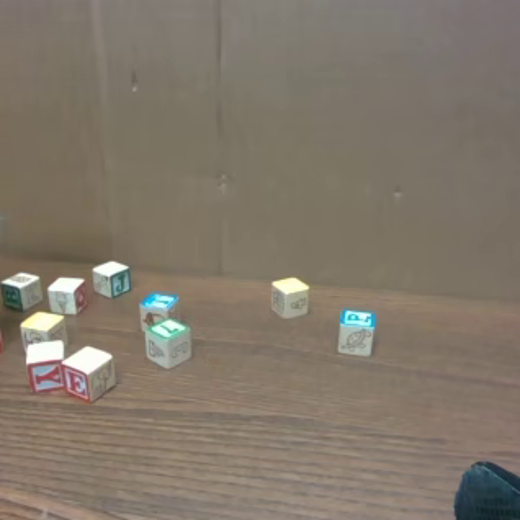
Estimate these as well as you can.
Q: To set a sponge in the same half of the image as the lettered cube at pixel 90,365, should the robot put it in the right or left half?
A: Left
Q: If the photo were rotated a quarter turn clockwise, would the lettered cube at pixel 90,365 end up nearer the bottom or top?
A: Top
